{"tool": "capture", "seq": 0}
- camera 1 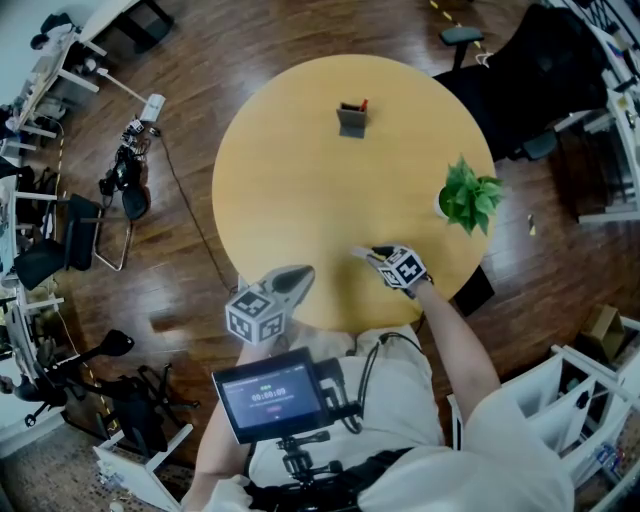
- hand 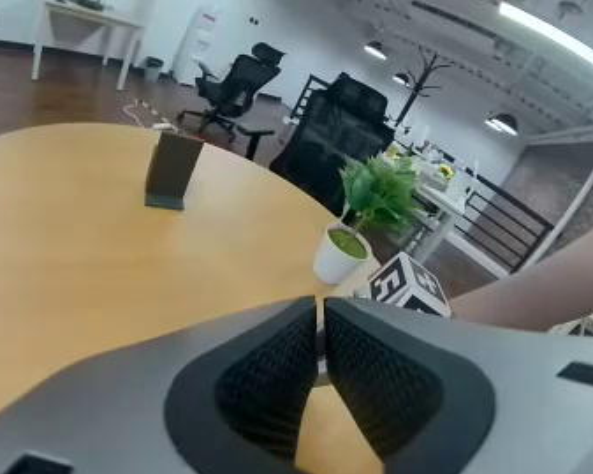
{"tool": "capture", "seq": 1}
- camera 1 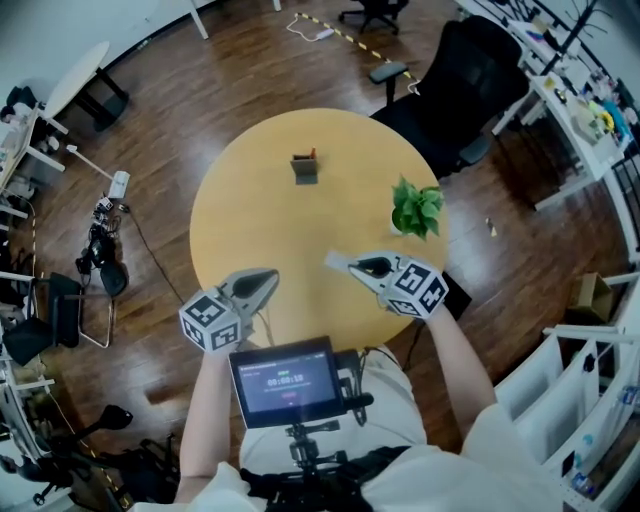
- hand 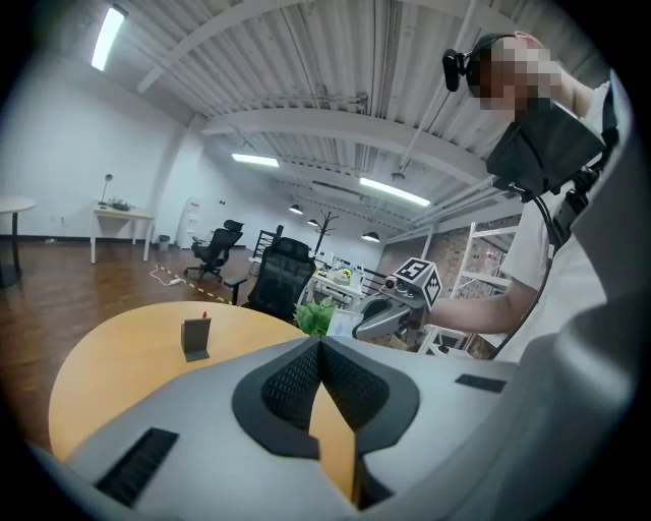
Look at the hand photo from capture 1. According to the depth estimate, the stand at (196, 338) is 37.1 cm from the camera.
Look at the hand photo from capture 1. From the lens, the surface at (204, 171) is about 302.2 cm away.
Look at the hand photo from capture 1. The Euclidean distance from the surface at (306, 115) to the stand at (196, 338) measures 266.7 cm.
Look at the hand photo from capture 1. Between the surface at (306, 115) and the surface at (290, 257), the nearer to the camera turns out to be the surface at (290, 257).
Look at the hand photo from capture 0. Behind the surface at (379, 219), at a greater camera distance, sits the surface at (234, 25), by 301.4 cm.
